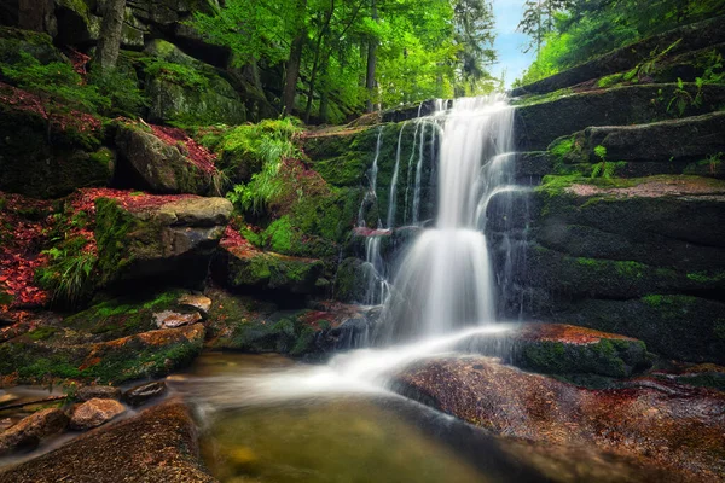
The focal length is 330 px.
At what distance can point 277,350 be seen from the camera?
6152mm

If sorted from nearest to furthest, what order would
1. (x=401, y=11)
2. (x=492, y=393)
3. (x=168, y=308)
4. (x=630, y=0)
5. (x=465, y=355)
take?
(x=492, y=393)
(x=465, y=355)
(x=168, y=308)
(x=630, y=0)
(x=401, y=11)

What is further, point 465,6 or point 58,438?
point 465,6

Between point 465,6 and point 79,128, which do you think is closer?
point 79,128

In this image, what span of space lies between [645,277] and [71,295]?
8767 mm

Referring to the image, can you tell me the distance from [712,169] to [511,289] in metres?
3.35

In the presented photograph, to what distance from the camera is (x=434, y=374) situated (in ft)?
14.5

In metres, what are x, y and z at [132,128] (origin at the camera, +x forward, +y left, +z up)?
(7.22, 5.00, 2.45)

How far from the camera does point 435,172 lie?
8.62 m

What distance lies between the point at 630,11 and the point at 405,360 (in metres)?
10.7

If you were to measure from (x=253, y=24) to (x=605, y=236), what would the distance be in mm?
11518

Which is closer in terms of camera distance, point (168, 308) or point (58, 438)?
point (58, 438)

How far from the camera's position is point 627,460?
9.59ft

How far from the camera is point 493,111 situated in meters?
8.74

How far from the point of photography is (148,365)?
462 centimetres

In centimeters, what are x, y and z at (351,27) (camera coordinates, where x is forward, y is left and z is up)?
(1155, 40, 746)

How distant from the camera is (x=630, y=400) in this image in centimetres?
355

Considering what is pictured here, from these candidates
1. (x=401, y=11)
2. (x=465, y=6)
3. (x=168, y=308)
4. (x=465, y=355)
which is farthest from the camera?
(x=465, y=6)

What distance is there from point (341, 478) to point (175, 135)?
965 centimetres

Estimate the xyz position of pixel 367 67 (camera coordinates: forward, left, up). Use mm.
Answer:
(15172, -248, 7969)

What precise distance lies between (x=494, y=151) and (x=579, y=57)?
6.66m

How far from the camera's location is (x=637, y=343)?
4055mm

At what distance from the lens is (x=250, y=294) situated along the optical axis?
724cm
